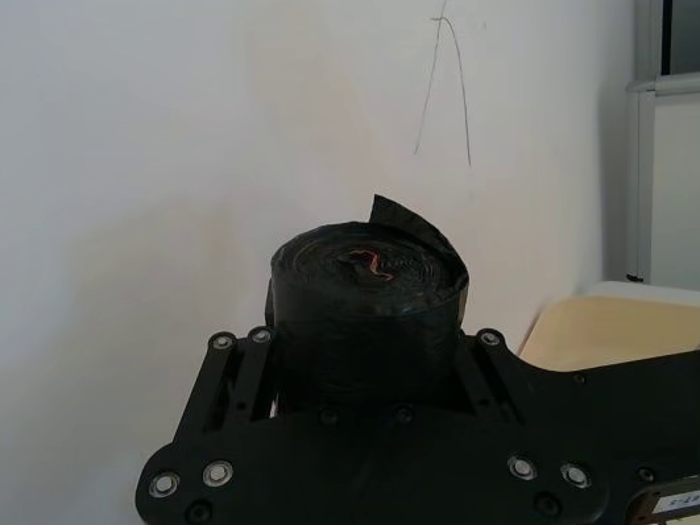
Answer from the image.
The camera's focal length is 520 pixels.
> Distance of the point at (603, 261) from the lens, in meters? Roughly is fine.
0.83 m from the camera.
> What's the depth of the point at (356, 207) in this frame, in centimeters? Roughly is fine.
Around 30 cm.
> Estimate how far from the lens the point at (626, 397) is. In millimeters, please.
The point at (626, 397) sits about 148 mm away.
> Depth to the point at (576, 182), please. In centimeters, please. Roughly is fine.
Approximately 66 cm.
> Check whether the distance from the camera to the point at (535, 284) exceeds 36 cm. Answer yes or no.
Yes
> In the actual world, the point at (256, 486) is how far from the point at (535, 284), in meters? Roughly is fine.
Roughly 0.52 m in a straight line.
